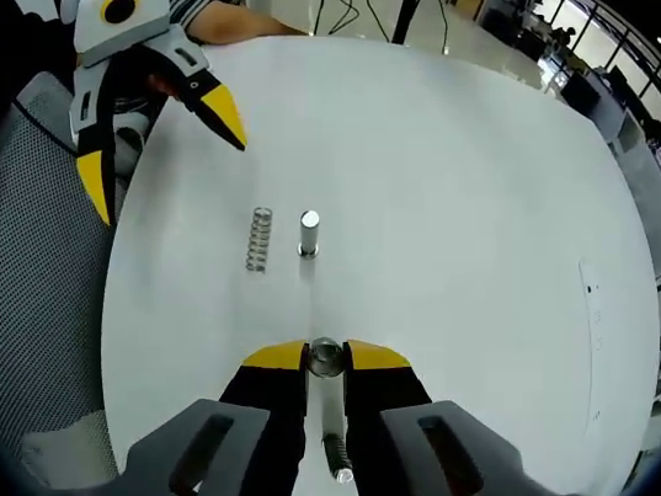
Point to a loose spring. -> x=260, y=240
